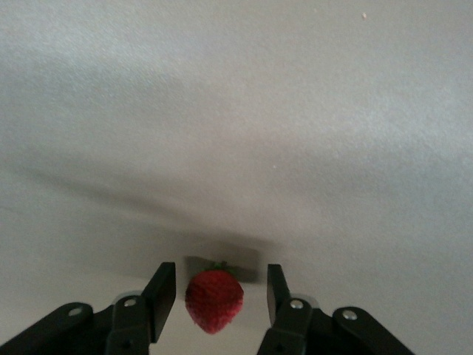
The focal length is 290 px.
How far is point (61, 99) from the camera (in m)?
0.147
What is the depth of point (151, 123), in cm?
14.9
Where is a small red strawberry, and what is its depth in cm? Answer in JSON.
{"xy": [214, 292], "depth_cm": 14.9}
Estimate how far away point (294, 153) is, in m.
0.150
